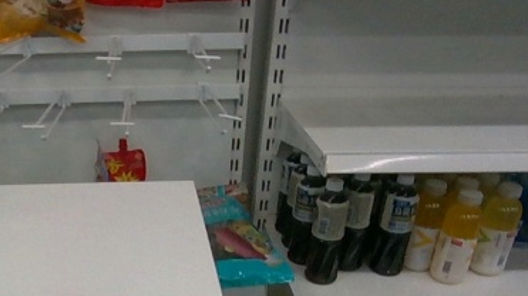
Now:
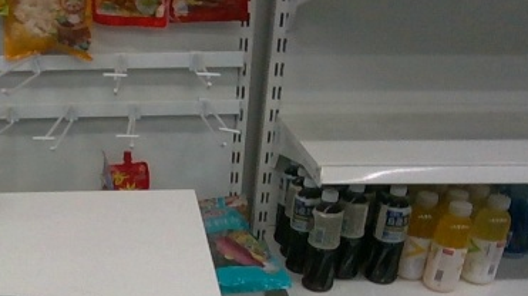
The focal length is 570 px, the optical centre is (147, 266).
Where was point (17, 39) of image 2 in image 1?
[6, 20]
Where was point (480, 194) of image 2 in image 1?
[490, 182]
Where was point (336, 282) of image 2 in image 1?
[340, 274]
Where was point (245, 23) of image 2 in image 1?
[246, 2]
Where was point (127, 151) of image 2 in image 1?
[122, 139]
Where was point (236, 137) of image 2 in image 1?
[237, 123]
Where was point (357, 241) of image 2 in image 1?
[363, 231]
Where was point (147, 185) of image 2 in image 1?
[143, 174]
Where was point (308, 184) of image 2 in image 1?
[311, 172]
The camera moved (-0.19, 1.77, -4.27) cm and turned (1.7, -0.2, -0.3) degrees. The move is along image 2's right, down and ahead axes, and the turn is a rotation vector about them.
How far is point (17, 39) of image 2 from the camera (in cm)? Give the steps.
In image 1: (6, 20)
Lens distortion: small
With the camera's turn undone = (6, 20) rotated by (-1.7, 0.2, 0.3) degrees = (11, 39)
Disparity in x = 11 - 17 = -6 px, too small to triangulate
Depth: about 109.0 cm
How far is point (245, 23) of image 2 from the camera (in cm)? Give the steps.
In image 1: (246, 2)
Lens distortion: small
With the camera's turn undone = (246, 2) rotated by (-1.7, 0.2, 0.3) degrees = (248, 23)
Disparity in x = 248 - 245 = 3 px, too small to triangulate
Depth: about 112.1 cm
